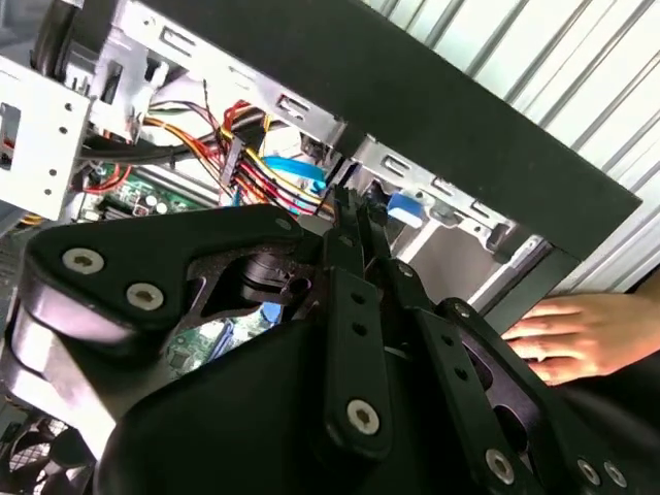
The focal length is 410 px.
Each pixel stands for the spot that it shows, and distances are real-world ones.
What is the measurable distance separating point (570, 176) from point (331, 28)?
0.113 m

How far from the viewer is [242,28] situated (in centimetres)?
13.2

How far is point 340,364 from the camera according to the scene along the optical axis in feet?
0.233

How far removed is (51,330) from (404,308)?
0.077 metres

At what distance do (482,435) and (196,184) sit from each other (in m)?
0.310

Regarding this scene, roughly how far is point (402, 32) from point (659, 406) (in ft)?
2.064

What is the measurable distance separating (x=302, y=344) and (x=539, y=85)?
32.5 cm

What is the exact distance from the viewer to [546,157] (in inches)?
6.36

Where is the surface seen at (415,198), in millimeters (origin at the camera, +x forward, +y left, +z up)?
(185, -39, 21)

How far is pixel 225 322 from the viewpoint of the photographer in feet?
1.338

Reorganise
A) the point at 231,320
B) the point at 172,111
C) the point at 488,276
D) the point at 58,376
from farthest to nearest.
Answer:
1. the point at 231,320
2. the point at 172,111
3. the point at 488,276
4. the point at 58,376

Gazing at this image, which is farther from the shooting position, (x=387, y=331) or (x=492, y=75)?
(x=492, y=75)

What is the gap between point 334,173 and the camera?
0.820 feet

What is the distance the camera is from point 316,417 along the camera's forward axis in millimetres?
64

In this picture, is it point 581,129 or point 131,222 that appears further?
point 581,129

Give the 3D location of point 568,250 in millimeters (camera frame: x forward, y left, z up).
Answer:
(186, -110, -2)

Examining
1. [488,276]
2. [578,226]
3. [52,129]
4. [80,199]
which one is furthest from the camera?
[80,199]

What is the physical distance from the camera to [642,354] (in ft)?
1.398

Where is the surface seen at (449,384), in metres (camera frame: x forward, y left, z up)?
(0.079, -0.023, -0.027)

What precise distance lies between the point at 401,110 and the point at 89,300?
0.400ft

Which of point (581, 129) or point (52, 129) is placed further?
point (581, 129)

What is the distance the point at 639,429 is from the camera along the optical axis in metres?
0.521

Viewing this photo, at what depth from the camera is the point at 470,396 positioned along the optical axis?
0.257 feet
